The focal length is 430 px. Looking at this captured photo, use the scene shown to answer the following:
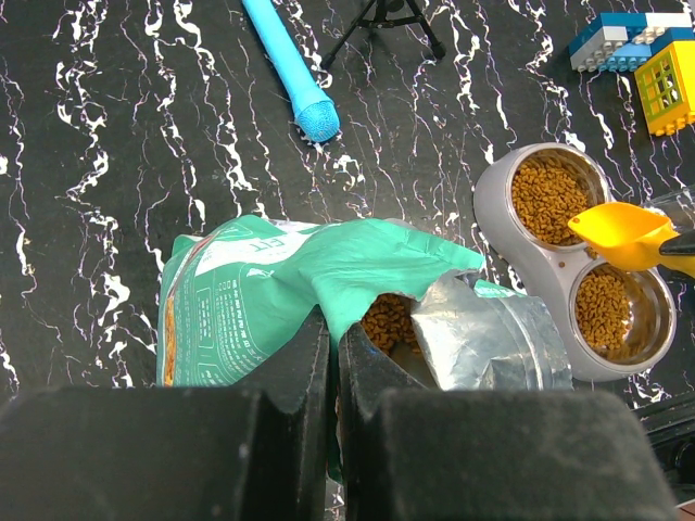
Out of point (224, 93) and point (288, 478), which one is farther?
point (224, 93)

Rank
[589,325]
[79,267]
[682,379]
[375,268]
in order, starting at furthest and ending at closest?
[682,379], [589,325], [79,267], [375,268]

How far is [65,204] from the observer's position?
0.481 m

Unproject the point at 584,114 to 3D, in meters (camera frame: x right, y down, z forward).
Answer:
(0.339, -0.207, 0.581)

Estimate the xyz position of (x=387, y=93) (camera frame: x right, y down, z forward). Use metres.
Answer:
(0.062, -0.221, 0.550)

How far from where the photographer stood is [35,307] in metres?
0.460

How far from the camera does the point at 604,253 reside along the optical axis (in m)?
0.392

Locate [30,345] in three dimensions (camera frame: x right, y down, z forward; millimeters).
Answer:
(-334, 88, 454)

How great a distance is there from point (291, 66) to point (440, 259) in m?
0.411

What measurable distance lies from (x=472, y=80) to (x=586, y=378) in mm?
407

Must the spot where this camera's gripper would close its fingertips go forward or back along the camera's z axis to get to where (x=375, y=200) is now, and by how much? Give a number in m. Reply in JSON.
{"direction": "forward", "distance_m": 0.376}

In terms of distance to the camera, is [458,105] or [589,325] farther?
[458,105]

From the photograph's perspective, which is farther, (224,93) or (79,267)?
(224,93)

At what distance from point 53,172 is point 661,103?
2.540 feet

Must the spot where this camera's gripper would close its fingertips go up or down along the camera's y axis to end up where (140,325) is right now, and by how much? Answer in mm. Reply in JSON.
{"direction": "down", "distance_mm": 50}

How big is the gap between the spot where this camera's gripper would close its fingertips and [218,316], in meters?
0.054

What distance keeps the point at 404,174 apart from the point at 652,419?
438 mm

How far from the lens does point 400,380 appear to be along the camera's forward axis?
83 millimetres

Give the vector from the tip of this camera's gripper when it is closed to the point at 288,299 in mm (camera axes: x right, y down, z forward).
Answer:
(-17, -5, 10)

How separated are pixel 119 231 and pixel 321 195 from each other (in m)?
0.237

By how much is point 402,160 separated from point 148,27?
0.358m

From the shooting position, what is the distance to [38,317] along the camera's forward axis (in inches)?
18.08

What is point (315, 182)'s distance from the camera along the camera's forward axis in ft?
1.707

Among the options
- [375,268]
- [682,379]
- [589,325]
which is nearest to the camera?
[375,268]

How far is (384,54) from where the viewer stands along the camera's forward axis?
0.558m

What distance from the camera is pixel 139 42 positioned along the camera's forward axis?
52.1cm

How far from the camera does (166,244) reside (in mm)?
488
